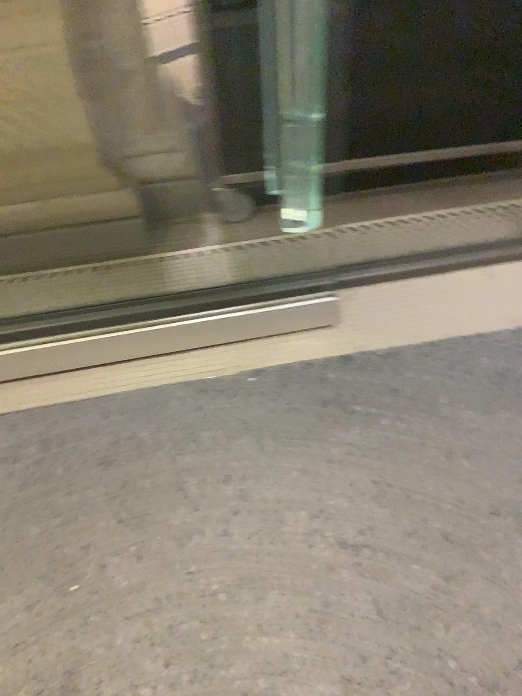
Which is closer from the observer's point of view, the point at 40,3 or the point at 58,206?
the point at 40,3

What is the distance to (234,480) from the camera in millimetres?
1534

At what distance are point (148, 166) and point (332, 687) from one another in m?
1.59

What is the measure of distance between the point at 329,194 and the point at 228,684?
165cm

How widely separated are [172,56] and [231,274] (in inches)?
27.5

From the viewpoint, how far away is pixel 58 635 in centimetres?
131

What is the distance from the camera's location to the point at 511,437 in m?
1.58

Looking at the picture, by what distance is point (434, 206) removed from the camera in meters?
2.27

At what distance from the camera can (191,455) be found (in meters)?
1.59

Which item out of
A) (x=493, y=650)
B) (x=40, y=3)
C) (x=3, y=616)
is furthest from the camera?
(x=40, y=3)

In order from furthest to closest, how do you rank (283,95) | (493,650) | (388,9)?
1. (283,95)
2. (388,9)
3. (493,650)

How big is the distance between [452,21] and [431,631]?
5.20 ft

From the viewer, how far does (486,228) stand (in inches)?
86.0

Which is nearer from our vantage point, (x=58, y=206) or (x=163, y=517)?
(x=163, y=517)

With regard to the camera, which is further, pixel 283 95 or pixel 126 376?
pixel 283 95

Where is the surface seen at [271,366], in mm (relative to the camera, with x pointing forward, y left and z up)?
(1772, -28, -51)

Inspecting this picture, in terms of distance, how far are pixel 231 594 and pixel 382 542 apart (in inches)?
13.4

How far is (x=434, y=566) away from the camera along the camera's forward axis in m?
1.37

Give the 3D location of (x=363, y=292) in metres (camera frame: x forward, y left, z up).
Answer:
(1.93, -0.30, 0.16)

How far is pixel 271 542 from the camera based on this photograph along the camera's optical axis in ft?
4.67

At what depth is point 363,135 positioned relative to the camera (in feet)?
6.78

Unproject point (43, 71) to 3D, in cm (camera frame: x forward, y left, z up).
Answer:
(180, 61, 77)

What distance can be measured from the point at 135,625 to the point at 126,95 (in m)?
1.43
